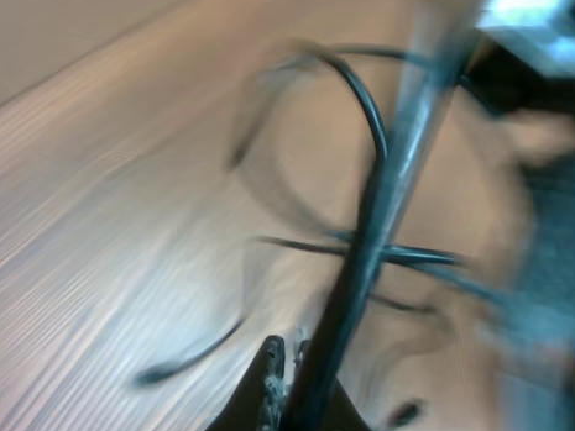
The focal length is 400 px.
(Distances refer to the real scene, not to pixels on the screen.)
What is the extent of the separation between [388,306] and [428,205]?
162 millimetres

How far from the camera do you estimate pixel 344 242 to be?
0.497m

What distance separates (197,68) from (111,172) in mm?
200

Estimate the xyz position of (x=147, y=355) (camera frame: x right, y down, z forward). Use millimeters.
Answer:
(-138, 138, 399)

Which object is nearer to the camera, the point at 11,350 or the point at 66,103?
the point at 11,350

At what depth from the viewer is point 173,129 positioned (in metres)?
0.519

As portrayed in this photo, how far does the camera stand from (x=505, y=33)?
0.151 metres

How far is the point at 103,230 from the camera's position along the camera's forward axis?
444 millimetres

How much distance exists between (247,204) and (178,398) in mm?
225

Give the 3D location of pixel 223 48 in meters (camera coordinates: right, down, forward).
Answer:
(-0.095, -0.248, 0.597)

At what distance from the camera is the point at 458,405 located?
17.33 inches

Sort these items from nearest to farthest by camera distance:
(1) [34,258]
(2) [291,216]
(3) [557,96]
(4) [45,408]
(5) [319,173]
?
(3) [557,96]
(4) [45,408]
(1) [34,258]
(2) [291,216]
(5) [319,173]

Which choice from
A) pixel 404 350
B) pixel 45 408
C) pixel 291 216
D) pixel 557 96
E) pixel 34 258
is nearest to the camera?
pixel 557 96

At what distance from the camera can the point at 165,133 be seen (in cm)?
51.4

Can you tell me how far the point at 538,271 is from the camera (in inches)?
5.50

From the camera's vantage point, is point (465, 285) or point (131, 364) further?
point (465, 285)

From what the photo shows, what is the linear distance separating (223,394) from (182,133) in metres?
0.315

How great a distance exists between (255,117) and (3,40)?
0.293 m

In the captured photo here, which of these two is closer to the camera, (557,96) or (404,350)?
(557,96)

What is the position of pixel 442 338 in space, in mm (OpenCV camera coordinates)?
(183, 146, 470)

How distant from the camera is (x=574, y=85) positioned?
5.91 inches

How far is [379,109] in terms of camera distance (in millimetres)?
610

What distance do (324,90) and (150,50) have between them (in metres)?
0.256
